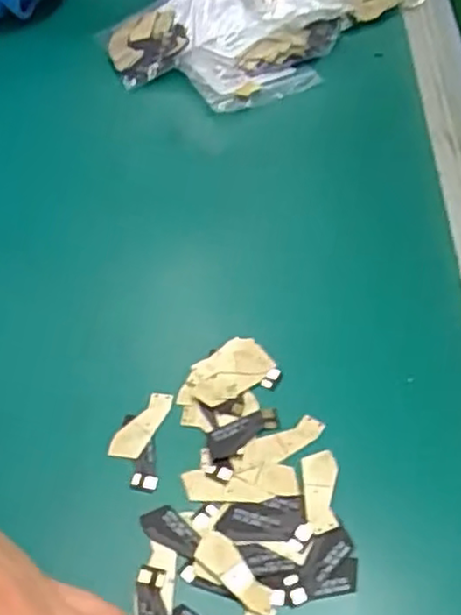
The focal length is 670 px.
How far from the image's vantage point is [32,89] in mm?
536

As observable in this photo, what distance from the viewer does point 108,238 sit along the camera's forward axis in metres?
0.62

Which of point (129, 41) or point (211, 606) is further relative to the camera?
point (129, 41)

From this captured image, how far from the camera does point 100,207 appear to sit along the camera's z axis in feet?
1.99

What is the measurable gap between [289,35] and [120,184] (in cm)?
18.0

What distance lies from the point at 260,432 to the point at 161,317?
0.34 m

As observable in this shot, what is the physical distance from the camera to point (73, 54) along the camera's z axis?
1.640ft

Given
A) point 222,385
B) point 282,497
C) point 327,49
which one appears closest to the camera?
point 282,497

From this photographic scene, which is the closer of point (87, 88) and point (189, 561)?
point (189, 561)

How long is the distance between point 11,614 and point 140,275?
0.48 m

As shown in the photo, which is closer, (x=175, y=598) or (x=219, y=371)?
(x=175, y=598)

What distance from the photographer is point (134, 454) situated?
0.954 ft

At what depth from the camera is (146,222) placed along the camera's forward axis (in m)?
0.60

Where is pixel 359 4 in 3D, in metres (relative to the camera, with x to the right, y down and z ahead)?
(0.092, -0.216, 0.510)

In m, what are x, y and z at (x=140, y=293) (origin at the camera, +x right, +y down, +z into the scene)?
(-0.086, -0.012, 0.640)

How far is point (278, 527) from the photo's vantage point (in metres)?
0.27

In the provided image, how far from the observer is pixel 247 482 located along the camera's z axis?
0.28 meters

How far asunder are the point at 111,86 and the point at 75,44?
40mm

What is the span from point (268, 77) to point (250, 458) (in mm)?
285

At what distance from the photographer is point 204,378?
1.033 feet

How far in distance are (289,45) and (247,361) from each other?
10.44 inches

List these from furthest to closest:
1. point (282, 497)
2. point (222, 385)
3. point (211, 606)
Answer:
point (222, 385) > point (282, 497) > point (211, 606)

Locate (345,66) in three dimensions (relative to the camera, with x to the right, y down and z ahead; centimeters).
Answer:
(7.8, -16.3, 48.0)
